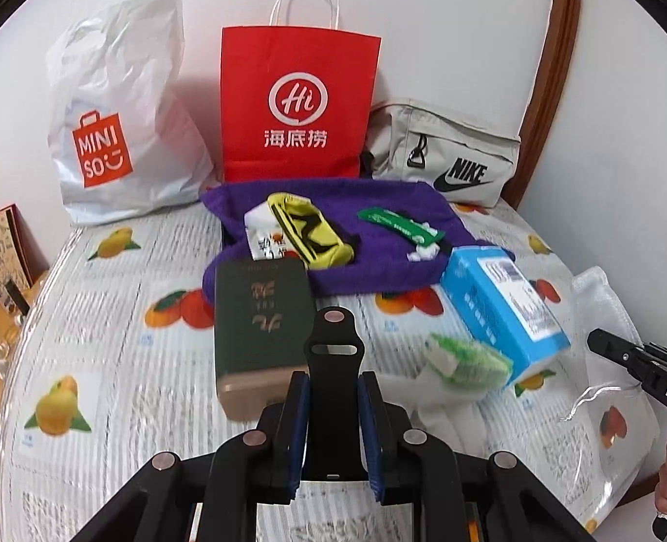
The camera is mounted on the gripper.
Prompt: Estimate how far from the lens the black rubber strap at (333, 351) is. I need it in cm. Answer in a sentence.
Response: From the viewpoint of this photo, the black rubber strap at (333, 351) is 13.1cm away.

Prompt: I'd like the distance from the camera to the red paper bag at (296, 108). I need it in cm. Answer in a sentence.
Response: The camera is separated from the red paper bag at (296, 108) by 39.8cm.

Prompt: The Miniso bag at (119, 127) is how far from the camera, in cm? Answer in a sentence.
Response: The distance from the camera to the Miniso bag at (119, 127) is 26.6cm.

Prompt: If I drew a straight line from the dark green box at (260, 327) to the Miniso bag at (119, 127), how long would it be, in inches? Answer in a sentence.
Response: Measured in 3D, the distance from the dark green box at (260, 327) to the Miniso bag at (119, 127) is 12.3in.

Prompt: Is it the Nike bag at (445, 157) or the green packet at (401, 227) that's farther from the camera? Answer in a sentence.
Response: Of the Nike bag at (445, 157) and the green packet at (401, 227), the one with the larger depth is the Nike bag.

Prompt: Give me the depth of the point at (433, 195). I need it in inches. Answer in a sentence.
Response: Seen from the camera, the point at (433, 195) lies at a depth of 18.2in.

